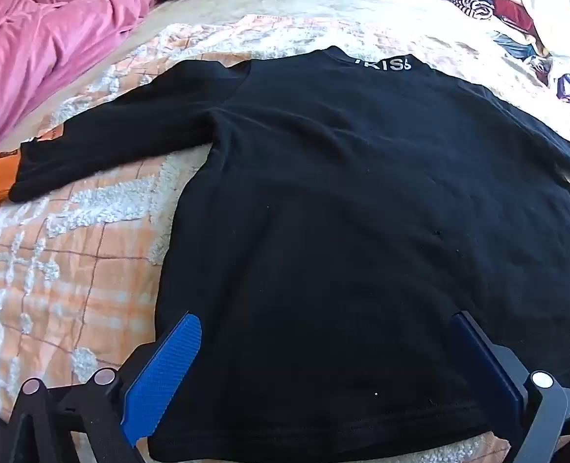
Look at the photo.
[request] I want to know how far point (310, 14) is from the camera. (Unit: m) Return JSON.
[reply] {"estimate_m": 0.605}
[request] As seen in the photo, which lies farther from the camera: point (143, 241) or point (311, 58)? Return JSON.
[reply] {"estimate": "point (311, 58)"}
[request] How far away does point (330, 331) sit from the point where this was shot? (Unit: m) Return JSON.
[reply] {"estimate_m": 0.167}
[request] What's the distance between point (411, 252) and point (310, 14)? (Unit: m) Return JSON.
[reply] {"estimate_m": 0.690}
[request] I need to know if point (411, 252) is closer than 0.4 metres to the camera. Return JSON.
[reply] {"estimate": true}
